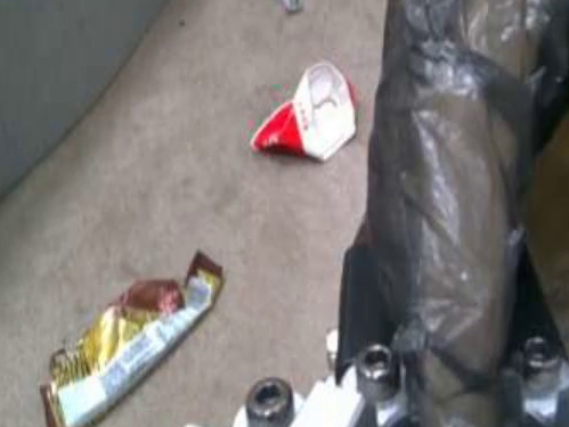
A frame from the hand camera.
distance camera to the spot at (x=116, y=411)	550 mm
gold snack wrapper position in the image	(x=130, y=343)
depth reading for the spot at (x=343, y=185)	706 mm
